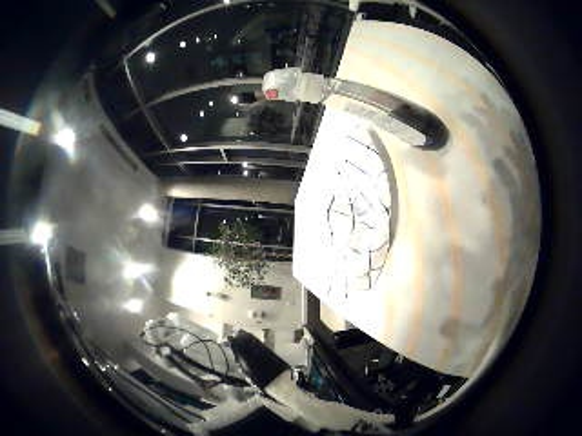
**Please tell me the depth of pixel (202,191) as seen from the camera.
(A) 138cm
(B) 32cm
(C) 286cm
(D) 66cm**
(C)

**Find the depth of pixel (230,180).
(A) 287cm
(B) 506cm
(C) 163cm**
(A)

**How far into the scene is pixel (255,255), counting from the camera?
(A) 135cm
(B) 253cm
(C) 73cm
(D) 39cm**
(B)

**What is the distance between the camera and pixel (168,278)?
(A) 277cm
(B) 174cm**
(A)

**Which one is farther, camera-wise: pixel (224,195) or pixel (302,244)?
(A) pixel (302,244)
(B) pixel (224,195)**
(B)

**does pixel (171,277) sit further than 200cm away from the lens
(A) No
(B) Yes**
(B)

